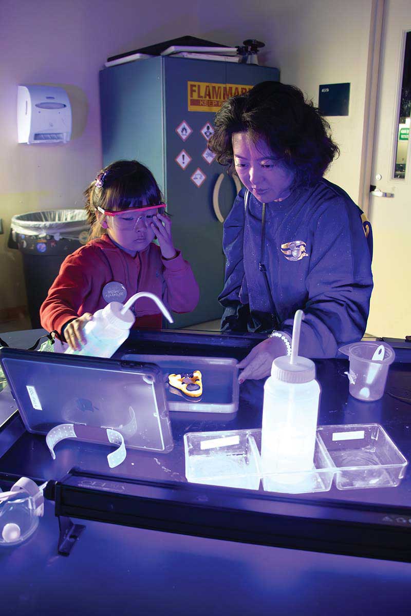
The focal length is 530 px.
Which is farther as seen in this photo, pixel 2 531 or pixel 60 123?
pixel 60 123

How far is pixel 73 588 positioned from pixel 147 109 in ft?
10.8

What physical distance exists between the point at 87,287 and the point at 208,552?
3.29ft

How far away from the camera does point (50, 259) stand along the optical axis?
338 cm

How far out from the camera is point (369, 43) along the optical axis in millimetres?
3205

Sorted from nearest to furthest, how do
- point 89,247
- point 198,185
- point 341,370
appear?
point 341,370
point 89,247
point 198,185

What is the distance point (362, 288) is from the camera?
4.25 ft

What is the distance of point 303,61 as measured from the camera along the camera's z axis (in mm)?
3686

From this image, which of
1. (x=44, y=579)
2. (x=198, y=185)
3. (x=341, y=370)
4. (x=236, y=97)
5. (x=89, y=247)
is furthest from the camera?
(x=198, y=185)

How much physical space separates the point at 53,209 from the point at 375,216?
2.31 meters

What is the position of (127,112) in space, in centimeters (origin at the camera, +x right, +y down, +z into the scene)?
(-55, -137, 370)

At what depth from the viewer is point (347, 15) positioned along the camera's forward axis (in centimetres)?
332

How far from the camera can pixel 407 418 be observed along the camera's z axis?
940 mm

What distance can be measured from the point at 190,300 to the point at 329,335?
2.17ft

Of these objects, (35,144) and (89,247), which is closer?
(89,247)

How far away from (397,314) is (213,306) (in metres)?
1.31

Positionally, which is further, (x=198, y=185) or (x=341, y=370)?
(x=198, y=185)

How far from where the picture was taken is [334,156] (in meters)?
1.45

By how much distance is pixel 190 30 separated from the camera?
4410 millimetres

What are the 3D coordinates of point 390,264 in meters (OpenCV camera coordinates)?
(1.21, -0.28, 3.45)

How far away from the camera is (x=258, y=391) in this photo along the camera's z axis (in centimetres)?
103

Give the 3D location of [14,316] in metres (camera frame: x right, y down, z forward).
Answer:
(-1.44, 0.06, 3.97)

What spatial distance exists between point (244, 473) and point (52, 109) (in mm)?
3405
